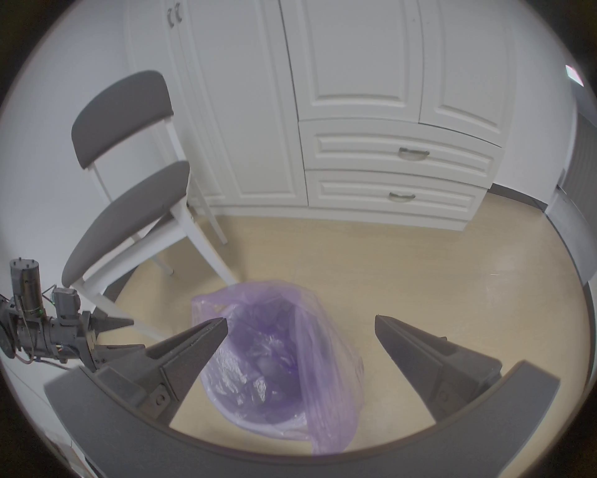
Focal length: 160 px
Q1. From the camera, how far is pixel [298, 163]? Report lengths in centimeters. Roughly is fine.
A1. From where the picture was taken, pixel [298, 163] is about 59cm away.

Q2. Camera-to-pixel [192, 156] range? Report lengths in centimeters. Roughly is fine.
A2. The depth at pixel [192, 156] is 65cm.

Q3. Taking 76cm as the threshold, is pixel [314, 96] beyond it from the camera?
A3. no

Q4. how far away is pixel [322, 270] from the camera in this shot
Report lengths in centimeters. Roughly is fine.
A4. Measured from the camera, pixel [322, 270] is 59cm away.

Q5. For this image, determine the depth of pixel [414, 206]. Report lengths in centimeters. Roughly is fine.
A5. The distance from the camera to pixel [414, 206] is 59cm.

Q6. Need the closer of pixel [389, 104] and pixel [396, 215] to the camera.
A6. Between pixel [389, 104] and pixel [396, 215], the one that comes first in depth is pixel [389, 104].

